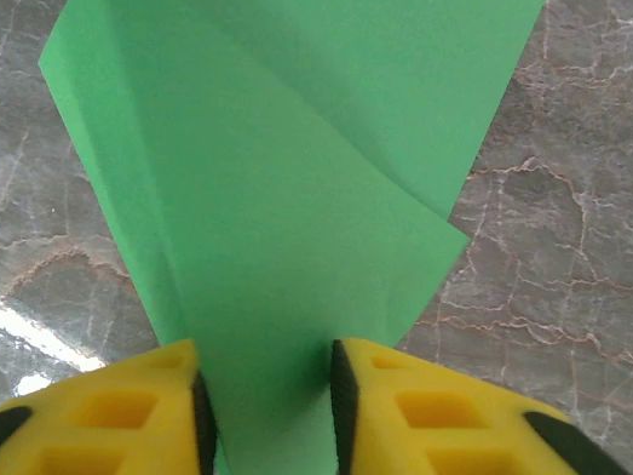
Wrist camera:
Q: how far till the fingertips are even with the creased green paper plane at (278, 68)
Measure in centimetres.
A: 3.1
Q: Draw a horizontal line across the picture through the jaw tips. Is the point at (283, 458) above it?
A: no
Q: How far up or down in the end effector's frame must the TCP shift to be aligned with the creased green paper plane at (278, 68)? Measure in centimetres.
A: 5.0 up
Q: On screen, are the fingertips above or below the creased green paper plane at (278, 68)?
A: below
